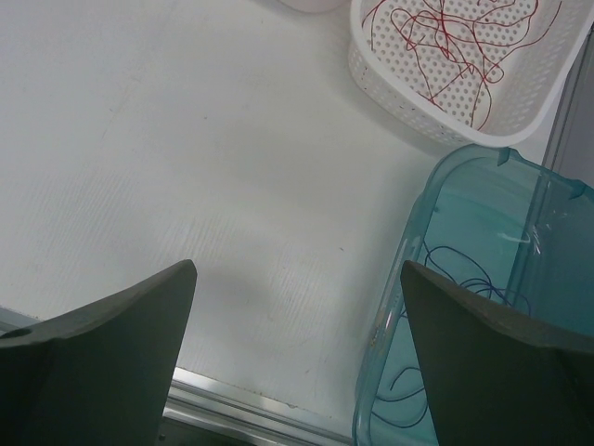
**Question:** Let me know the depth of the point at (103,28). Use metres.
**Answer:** 0.390 meters

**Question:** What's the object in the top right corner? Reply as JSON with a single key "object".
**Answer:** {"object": "white perforated basket"}

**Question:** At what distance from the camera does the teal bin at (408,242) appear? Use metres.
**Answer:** 0.361 meters

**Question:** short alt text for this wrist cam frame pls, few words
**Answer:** Gripper over a white table with two containers of string

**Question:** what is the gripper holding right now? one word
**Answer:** Nothing

